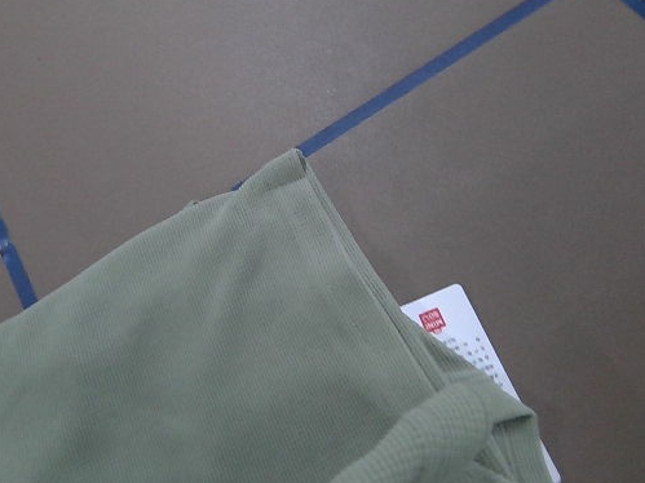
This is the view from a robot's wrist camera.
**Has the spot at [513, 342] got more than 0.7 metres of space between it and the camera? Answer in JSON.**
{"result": false}

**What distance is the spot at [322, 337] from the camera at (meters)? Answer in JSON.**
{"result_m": 0.307}

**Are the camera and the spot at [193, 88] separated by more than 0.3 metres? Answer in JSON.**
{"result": true}

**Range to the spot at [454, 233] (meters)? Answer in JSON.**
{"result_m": 0.322}

